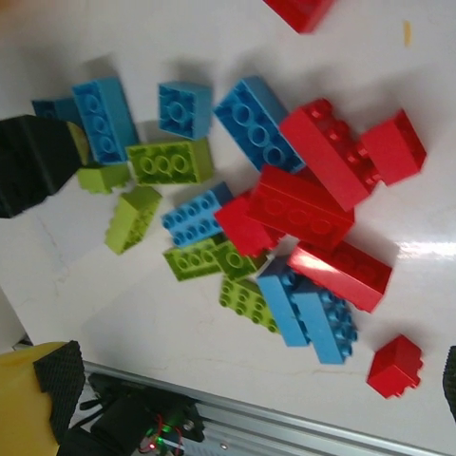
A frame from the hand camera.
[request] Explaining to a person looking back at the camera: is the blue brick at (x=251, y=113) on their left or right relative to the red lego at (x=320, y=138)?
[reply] right
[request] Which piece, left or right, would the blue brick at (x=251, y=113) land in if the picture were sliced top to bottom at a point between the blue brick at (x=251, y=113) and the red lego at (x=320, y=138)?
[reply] left
